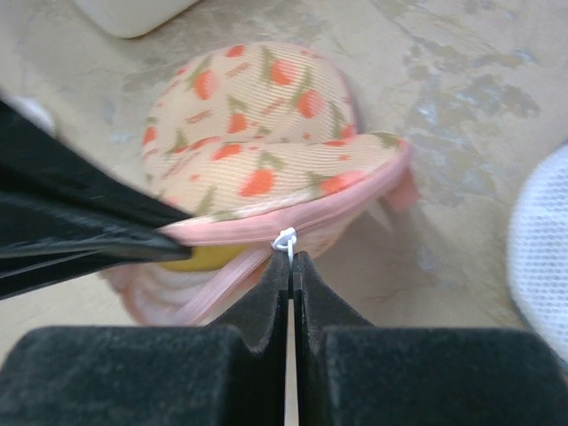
Input: Using depth, how far is the spot at pixel (147, 249) from the spot at pixel (163, 137) in centimetres?
Output: 22.0
Input: If I'm looking through this camera, how far away is the spot at pixel (163, 137) in centimetres?
Output: 33.2
Input: Tell me the distance from the camera to the spot at pixel (147, 249). Use centimetres.
Output: 13.4
Input: The spot at pixel (35, 179) is how far from the camera in centimetres?
Output: 10.4
Input: What's the camera's distance to the spot at pixel (472, 166) in centimetres?
Output: 30.5
